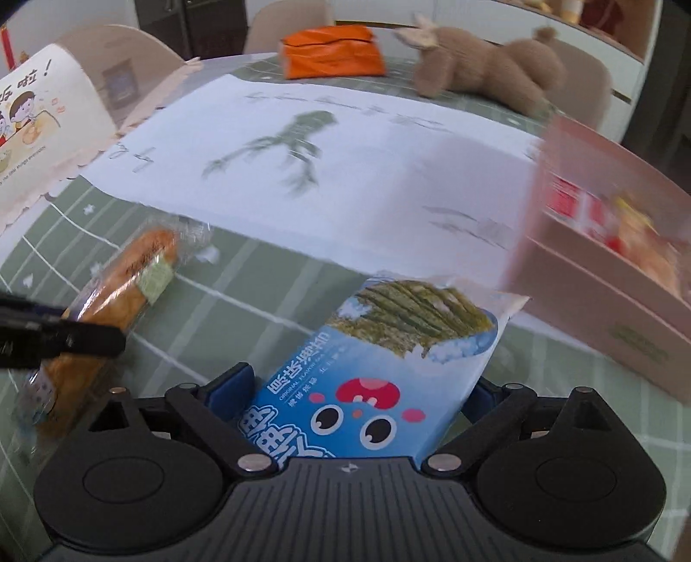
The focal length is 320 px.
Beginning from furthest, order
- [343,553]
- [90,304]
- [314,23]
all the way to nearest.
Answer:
[314,23] → [90,304] → [343,553]

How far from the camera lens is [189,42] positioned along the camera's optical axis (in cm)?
114.9

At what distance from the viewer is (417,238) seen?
8.21 inches

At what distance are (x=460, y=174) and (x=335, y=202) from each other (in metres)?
0.12

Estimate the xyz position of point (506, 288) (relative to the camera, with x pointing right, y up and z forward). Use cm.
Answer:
(9.2, 0.2, 17.3)

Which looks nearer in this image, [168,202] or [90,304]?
[90,304]

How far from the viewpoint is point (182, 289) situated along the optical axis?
18.6cm

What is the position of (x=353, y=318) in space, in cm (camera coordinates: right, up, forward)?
(0.2, -1.1, 12.8)

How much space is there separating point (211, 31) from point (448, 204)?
5.492 feet

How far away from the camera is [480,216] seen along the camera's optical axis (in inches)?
8.76

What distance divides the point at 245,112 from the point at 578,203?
0.38 m

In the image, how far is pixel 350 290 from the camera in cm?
18.5

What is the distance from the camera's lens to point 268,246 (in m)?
0.20

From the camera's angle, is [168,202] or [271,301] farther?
[168,202]

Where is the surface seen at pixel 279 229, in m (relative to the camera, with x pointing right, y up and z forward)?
(-0.048, 0.043, 0.214)

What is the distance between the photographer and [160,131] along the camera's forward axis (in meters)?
0.32

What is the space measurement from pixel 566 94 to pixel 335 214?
0.76m

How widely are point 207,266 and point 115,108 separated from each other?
56.4cm

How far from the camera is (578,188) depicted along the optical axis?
0.24 m

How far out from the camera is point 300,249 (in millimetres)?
203

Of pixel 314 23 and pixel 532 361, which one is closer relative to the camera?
pixel 532 361

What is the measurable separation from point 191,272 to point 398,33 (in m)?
0.40

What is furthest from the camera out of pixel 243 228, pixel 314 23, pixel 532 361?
pixel 314 23
